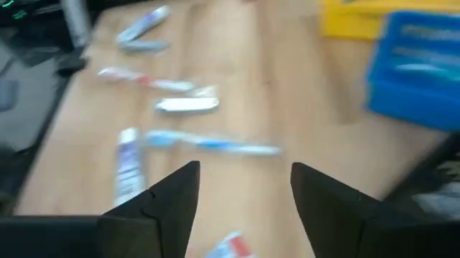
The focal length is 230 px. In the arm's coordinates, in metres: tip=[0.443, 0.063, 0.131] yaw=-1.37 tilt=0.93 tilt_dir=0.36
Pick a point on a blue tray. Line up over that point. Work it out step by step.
Blue tray: pixel (414, 74)
Spot straight below the gripper: (267, 224)
Offset right in the picture ≈ 0.184 m
Offset up in the picture ≈ 0.157 m
Picture right, in the arm's axes = (cos(yaw), sin(yaw)) = (cos(-1.37), sin(-1.37)) = (0.199, -0.980)
Picture up, in the arm's axes = (-sin(yaw), cos(yaw)) = (0.980, 0.199)
Move = offset right × picture right + offset up × picture up = 0.184 × (0.199, -0.980) + 0.157 × (0.980, 0.199) = (0.190, -0.149) m
New position = tip + move = (0.443, 0.063) + (0.190, -0.149) = (0.633, -0.086) m
Length of the move = √(0.190² + (-0.149)²) = 0.241 m
Already lined up (within 0.02 m)? 0.241 ≥ 0.02, so no
